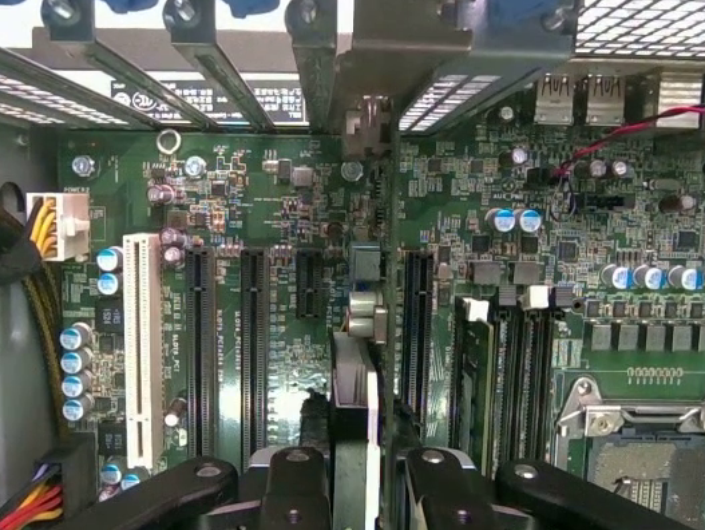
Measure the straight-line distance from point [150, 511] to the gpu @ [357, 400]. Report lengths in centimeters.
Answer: 5.6
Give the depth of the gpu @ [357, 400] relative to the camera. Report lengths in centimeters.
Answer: 12.7
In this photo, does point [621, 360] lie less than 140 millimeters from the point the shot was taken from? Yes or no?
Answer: No.
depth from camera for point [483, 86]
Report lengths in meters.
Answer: 0.110
